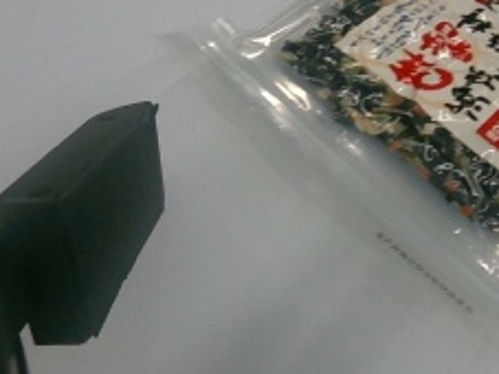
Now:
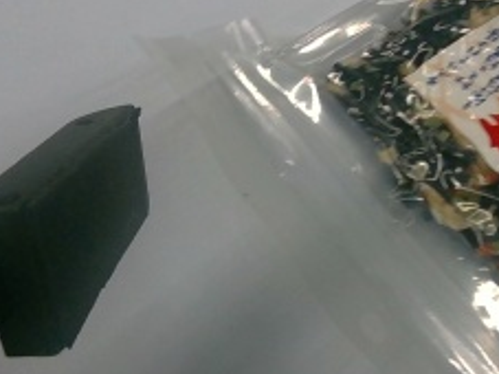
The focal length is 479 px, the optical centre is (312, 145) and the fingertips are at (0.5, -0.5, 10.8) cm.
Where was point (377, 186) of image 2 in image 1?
[319, 114]
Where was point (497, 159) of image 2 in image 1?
[401, 88]
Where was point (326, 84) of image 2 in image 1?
[280, 54]
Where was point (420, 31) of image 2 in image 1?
[345, 13]
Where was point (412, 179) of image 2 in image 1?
[341, 105]
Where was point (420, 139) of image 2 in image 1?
[346, 81]
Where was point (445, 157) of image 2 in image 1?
[363, 90]
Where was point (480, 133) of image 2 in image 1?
[389, 73]
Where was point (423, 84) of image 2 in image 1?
[347, 46]
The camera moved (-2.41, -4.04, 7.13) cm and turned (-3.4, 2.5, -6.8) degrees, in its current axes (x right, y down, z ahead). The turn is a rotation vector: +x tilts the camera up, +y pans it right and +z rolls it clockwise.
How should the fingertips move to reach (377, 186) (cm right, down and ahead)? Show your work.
Same point in image 1: (319, 114)
Lens distortion: small
Without the rotation = (319, 114) rotated by (3.4, -2.5, 6.8) degrees = (303, 85)
Parallax in y = 85 - 186 = -101 px
Pixels from centre = 85 - 145 = -60 px
Depth = (focal length * move down - pixels from centre * move ahead) / parallax = (479 * (-4.04) - (-60) * 7.13) / (-101) = (-1935.16 - (-427.8)) / (-101) = -1507.36 / (-101) = 14.9 cm
Right of the camera = (x - centre x) * depth / focal length = (377 - 312) * 14.9 / 479 = 2.0 cm
Down from the camera = (y - centre y) * depth / focal length = (186 - 145) * 14.9 / 479 = 1.3 cm
From the fingertips = (right, down, depth) - fingertips = (2.0, 1.3, 14.9) - (0.5, -0.5, 10.8) = (1.5, 1.8, 4.1) cm
If I closed now, would that point be between the fingertips? no
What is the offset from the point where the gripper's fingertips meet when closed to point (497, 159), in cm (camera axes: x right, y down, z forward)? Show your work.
Same point in image 1: (401, 88)
Lens distortion: small
Without the rotation = (401, 88) rotated by (3.4, -2.5, 6.8) degrees = (388, 69)
Parallax in x = 388 - 497 = -109 px
Pixels from centre = 388 - 312 = 76 px
Depth = (focal length * move right - pixels from centre * move ahead) / parallax = (479 * (-2.41) - 76 * 7.13) / (-109) = (-1154.39 - 541.88) / (-109) = -1696.27 / (-109) = 15.6 cm
Right of the camera = (x - centre x) * depth / focal length = (497 - 312) * 15.6 / 479 = 6.0 cm
Down from the camera = (y - centre y) * depth / focal length = (159 - 145) * 15.6 / 479 = 0.5 cm
From the fingertips = (right, down, depth) - fingertips = (6.0, 0.5, 15.6) - (0.5, -0.5, 10.8) = (5.5, 1.0, 4.8) cm
If I closed now, would that point be between the fingertips? no
